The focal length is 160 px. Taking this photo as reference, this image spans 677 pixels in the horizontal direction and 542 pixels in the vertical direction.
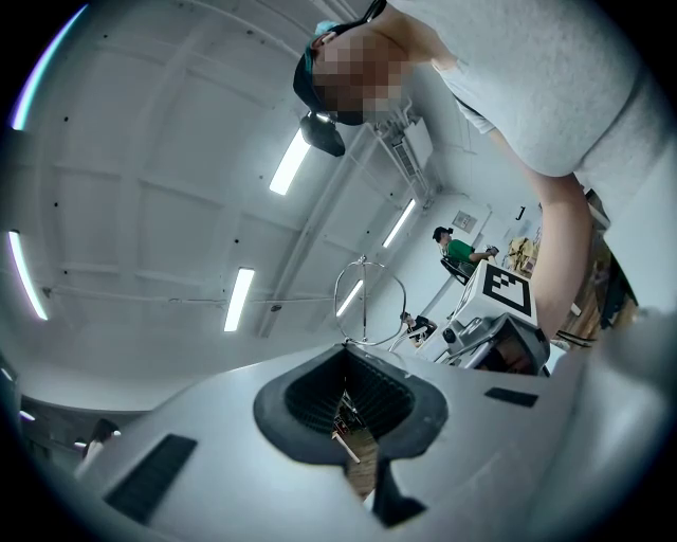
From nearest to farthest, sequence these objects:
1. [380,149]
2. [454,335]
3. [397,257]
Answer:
1. [454,335]
2. [380,149]
3. [397,257]

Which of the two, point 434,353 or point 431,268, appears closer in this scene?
point 434,353

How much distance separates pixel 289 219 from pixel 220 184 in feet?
3.94

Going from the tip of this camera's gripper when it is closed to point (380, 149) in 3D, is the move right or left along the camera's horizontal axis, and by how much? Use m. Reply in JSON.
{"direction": "right", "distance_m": 0.789}

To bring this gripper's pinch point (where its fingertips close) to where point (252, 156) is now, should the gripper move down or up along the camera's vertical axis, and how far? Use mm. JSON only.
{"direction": "up", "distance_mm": 1561}

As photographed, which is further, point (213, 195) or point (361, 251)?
point (361, 251)

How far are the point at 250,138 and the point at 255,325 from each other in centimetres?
349.4

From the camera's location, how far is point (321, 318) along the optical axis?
15.129 ft

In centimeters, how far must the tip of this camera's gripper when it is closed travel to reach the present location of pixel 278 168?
177.4

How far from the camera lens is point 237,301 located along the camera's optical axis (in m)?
1.83

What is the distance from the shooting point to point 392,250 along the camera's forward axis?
4788mm

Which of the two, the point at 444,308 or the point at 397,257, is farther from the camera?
the point at 397,257

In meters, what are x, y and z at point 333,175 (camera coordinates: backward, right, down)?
(-2.498, -0.131, -1.608)

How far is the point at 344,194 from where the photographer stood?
9.010ft

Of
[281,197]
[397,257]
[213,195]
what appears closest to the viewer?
[213,195]

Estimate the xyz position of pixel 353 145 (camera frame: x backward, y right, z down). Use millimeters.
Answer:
(-2328, 213, -2118)

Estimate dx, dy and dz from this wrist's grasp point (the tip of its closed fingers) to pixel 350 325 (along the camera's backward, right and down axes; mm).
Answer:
(-5194, 313, 1906)

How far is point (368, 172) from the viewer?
116.25 inches

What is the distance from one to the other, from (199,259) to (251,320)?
5.522 feet

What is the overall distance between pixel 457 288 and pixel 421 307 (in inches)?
44.26

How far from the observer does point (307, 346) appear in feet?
13.01

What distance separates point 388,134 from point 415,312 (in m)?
4.42

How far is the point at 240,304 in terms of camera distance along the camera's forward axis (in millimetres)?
1883

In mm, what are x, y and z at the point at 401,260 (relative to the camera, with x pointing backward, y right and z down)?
(-4753, 1861, -245)

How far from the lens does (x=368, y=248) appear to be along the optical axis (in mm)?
4336

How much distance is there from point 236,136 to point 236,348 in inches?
146.38

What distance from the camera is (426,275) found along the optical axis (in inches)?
167.04
